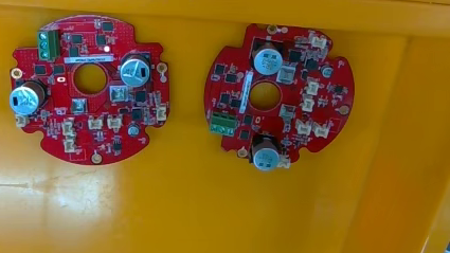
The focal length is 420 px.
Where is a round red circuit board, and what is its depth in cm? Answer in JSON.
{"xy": [315, 96], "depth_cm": 25.2}
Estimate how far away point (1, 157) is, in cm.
26.9
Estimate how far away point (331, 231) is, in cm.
31.5
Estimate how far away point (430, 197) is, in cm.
23.6
